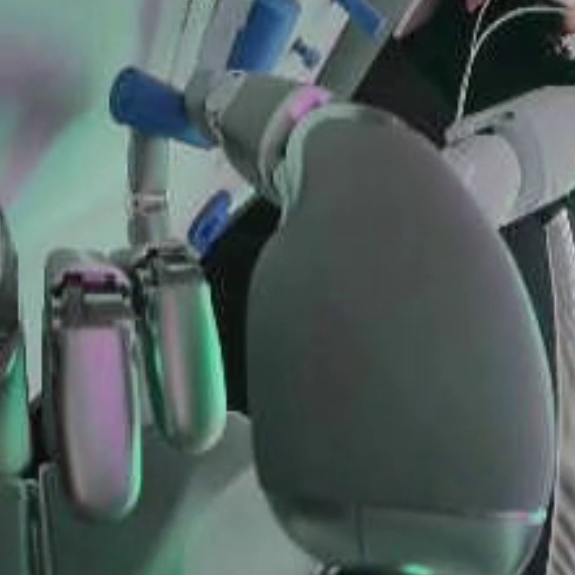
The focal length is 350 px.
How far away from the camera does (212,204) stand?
347 millimetres

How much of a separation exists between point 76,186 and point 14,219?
0.03 metres

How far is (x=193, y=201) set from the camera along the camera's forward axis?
0.31 meters

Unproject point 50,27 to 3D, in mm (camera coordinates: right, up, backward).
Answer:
(-71, 63, -78)

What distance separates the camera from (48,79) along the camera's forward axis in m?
0.09

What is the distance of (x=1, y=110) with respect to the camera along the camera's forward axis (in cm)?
8.0

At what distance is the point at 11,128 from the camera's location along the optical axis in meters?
0.09

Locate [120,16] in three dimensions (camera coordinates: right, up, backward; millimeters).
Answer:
(-58, 77, -100)

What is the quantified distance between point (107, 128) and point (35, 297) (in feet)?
0.32

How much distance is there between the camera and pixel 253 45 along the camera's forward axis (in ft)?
0.48

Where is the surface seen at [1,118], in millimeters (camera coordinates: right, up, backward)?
(-92, 42, -82)

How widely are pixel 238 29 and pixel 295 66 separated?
5.49 inches

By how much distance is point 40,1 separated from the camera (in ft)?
0.23

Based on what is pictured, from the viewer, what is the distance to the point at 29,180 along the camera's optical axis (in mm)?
112

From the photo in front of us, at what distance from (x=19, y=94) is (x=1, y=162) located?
2.4 cm

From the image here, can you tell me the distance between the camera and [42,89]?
0.297 ft
